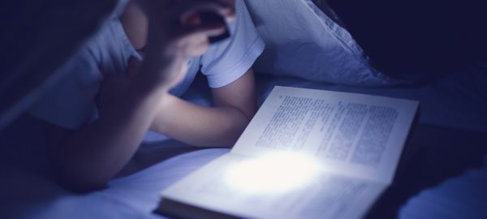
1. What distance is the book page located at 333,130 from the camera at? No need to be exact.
~735 millimetres
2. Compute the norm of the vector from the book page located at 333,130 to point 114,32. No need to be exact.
~333 millimetres
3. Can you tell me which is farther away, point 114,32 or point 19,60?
point 114,32
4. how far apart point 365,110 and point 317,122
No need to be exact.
~64 millimetres
